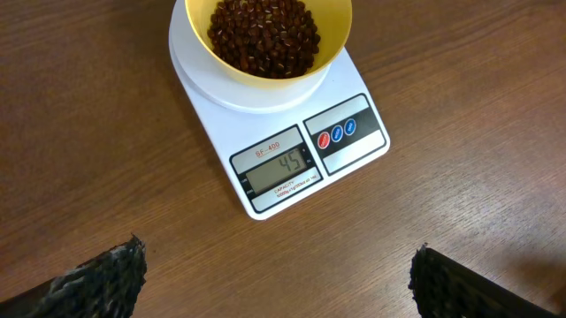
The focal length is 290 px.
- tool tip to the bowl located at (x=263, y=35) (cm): 19.4
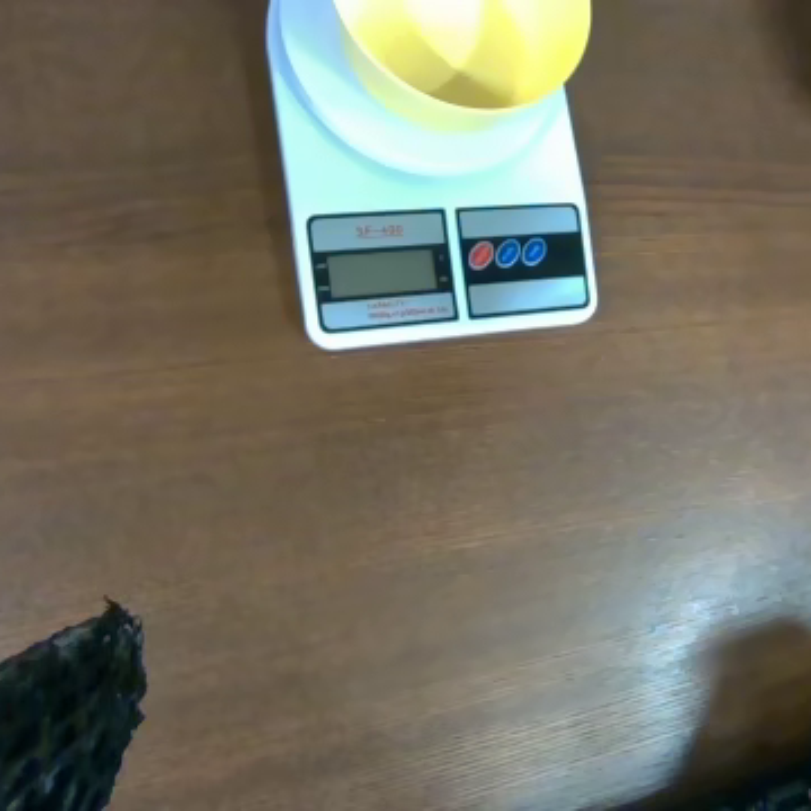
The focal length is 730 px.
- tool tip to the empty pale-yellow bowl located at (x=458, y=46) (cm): 33.6
